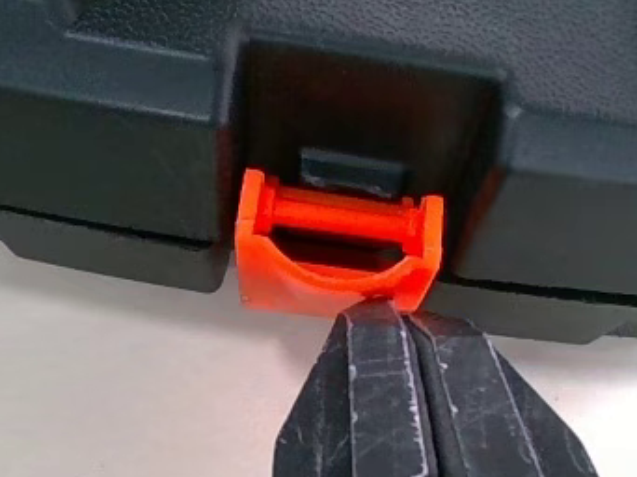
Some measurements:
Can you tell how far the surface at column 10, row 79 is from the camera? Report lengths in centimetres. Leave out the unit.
8.5
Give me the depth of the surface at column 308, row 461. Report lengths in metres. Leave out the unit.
0.067
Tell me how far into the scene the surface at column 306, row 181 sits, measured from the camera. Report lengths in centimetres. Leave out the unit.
10.0
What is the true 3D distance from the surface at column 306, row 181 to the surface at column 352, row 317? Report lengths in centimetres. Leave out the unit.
2.4
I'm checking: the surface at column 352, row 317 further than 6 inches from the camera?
no
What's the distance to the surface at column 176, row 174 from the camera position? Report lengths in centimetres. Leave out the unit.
9.4
